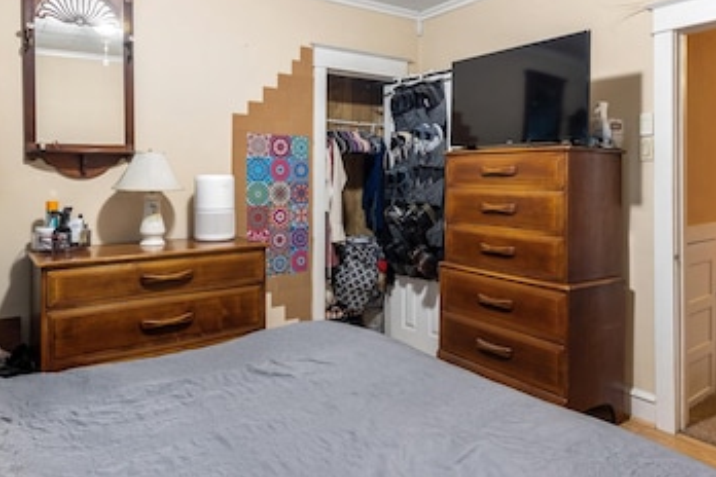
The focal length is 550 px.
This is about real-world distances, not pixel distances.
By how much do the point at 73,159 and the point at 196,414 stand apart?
1977mm

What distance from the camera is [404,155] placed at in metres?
3.62

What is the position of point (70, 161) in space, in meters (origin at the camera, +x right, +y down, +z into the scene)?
(-1.44, -0.40, 2.71)

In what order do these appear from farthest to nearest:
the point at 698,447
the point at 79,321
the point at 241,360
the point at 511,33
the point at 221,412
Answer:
the point at 511,33 → the point at 698,447 → the point at 79,321 → the point at 241,360 → the point at 221,412

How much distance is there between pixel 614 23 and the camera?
2.72 m

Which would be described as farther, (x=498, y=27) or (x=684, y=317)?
(x=498, y=27)

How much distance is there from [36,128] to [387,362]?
213 centimetres

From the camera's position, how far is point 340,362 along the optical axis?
1.50 metres

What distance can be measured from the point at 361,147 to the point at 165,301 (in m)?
1.85

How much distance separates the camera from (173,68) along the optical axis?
294 cm

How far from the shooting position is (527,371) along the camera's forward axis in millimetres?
2652

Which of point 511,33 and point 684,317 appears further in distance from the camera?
point 511,33

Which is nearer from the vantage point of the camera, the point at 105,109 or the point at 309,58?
the point at 105,109

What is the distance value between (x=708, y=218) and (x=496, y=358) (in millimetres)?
1520

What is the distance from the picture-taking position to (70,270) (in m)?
2.22

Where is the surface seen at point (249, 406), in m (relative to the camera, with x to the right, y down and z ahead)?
(-0.25, 0.37, 1.29)

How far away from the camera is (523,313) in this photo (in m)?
2.65

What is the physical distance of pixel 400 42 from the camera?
3.85 m

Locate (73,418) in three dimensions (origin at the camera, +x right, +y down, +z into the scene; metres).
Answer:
(-0.62, 0.38, 1.23)

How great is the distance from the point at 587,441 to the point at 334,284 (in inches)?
105

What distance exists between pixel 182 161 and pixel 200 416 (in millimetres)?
2058

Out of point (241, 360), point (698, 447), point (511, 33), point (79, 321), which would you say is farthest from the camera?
point (511, 33)

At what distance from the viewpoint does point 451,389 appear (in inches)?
54.8
